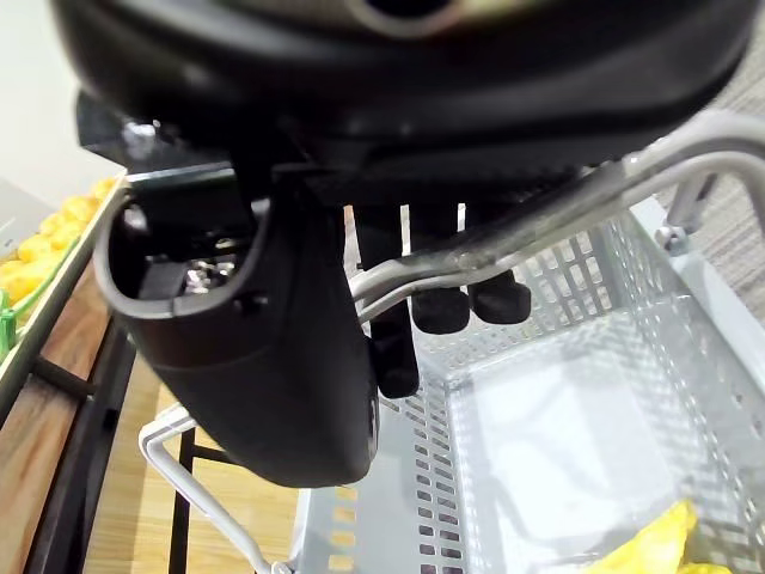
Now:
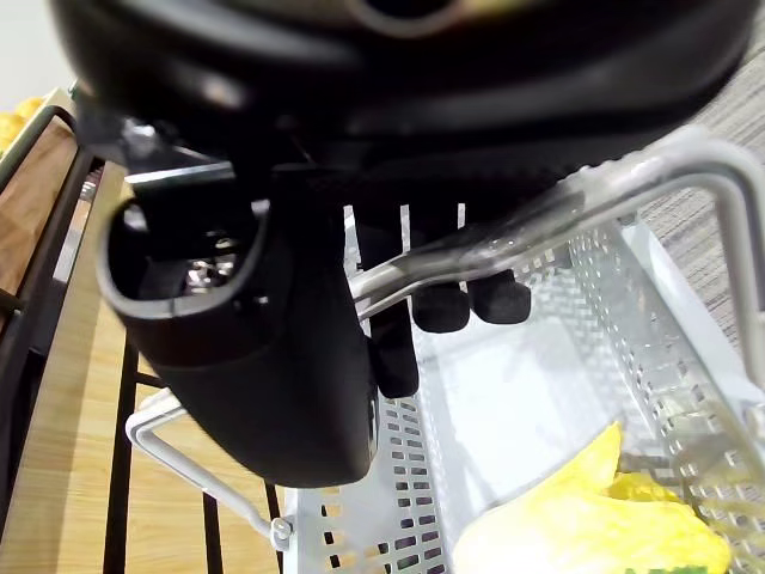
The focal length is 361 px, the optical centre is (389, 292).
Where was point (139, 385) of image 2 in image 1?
[196, 459]
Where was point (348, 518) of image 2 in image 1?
out of view
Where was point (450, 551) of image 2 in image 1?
out of view
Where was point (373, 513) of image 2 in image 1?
out of view
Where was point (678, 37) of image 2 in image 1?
on the gripper
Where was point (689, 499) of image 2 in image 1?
out of view
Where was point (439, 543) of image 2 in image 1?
out of view
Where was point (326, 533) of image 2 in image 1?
out of view
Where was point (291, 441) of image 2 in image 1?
on the gripper
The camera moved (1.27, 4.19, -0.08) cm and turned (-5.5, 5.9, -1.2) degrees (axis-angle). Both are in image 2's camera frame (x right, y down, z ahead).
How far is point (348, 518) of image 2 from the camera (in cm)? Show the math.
Match in image 1: out of view, so can't triangulate
Depth ≈ 26.1 cm
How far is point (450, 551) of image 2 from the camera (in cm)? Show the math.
Match in image 1: out of view, so can't triangulate
Depth ≈ 32.6 cm
